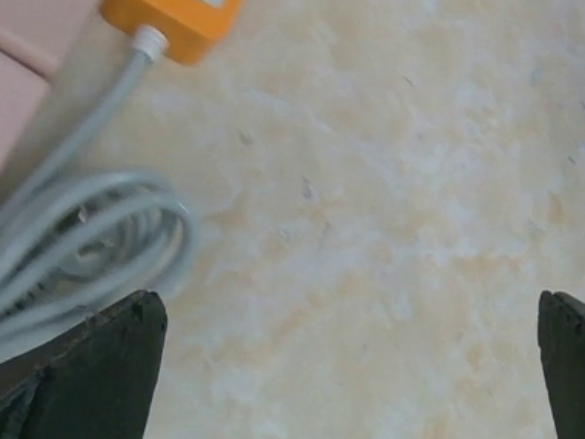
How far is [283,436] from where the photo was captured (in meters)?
0.293

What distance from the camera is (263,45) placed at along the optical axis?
1.041ft

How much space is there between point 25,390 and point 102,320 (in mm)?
34

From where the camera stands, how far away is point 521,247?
379 millimetres

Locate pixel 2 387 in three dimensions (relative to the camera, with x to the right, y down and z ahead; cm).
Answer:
(-4.0, 2.3, 9.4)

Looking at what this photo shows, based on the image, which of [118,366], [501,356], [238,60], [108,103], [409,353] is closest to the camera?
[118,366]

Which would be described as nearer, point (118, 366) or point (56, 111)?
point (118, 366)

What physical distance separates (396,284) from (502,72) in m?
0.154

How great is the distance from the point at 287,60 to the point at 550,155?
0.185m

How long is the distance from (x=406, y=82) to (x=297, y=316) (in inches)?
5.60

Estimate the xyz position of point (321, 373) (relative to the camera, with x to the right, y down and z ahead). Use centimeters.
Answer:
(1.4, 7.1, 30.6)

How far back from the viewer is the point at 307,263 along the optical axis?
311mm

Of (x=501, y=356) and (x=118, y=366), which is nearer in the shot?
(x=118, y=366)

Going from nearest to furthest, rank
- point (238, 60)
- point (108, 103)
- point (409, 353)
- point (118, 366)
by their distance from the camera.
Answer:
point (118, 366)
point (108, 103)
point (238, 60)
point (409, 353)

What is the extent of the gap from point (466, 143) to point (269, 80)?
124 mm

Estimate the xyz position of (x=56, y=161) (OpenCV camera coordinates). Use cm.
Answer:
(-8.6, -2.1, 25.0)

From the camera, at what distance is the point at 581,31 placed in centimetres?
43.4

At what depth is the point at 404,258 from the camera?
1.109 feet

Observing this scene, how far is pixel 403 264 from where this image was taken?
0.337m

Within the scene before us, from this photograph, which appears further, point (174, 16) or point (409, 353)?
point (409, 353)

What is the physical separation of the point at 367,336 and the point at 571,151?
197mm

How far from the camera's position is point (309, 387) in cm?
30.2

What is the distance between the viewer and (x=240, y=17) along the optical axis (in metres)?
0.314
